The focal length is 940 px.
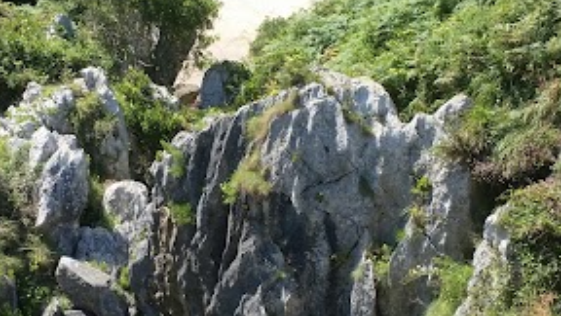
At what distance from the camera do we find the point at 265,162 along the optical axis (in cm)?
2048

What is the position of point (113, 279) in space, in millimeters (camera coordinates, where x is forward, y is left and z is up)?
(25417, 4536, -3314)

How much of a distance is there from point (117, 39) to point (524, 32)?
93.8 ft

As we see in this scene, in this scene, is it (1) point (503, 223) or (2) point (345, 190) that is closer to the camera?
(1) point (503, 223)

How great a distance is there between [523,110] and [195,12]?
28.0 meters

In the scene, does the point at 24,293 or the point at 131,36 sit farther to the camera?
the point at 131,36

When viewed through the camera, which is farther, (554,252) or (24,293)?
(24,293)

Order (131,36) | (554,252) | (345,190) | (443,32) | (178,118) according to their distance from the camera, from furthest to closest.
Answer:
(131,36), (178,118), (443,32), (345,190), (554,252)

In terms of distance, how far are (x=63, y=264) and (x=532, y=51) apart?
13.6 m

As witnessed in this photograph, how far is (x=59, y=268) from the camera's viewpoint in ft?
84.3

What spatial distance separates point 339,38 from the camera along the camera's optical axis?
99.4 ft

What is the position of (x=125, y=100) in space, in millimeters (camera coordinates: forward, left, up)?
(37740, 6247, 2314)

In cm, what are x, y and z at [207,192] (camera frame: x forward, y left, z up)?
(2167, 169, -79)

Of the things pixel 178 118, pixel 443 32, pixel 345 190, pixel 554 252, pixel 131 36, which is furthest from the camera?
pixel 131 36

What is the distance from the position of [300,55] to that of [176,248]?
29.6ft

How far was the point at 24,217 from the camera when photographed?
94.1ft

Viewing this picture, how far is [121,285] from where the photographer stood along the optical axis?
25.2 metres

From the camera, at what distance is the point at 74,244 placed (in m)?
28.2

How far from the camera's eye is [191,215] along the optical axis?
73.3ft

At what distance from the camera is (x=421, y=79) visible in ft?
71.9

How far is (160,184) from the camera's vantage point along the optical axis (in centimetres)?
2357

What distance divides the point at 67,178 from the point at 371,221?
42.4 feet

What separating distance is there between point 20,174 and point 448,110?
51.4 feet
